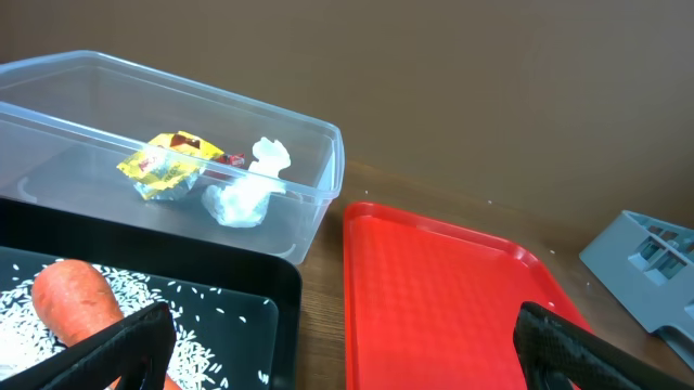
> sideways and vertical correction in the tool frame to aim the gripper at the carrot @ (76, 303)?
left by 16.5 centimetres and down by 8.1 centimetres
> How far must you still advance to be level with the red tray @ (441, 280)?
26.0 centimetres
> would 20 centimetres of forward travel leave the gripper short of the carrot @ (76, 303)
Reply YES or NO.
NO
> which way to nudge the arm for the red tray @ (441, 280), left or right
right
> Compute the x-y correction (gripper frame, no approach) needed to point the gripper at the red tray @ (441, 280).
right by 11.2 centimetres and down by 20.0 centimetres
